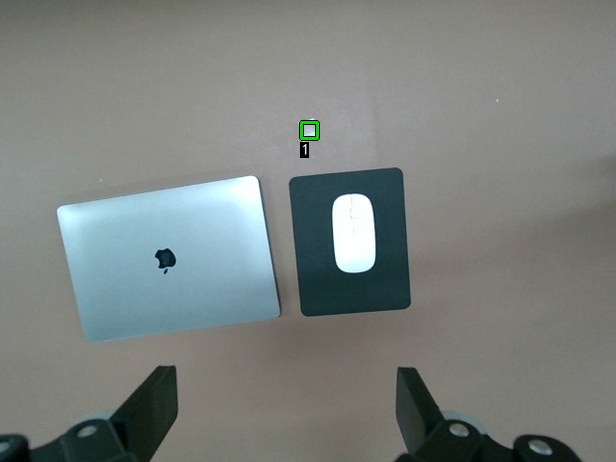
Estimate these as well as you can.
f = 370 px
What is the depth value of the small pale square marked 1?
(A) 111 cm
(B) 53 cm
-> B
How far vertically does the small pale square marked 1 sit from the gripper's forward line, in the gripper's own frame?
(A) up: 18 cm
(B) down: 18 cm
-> A
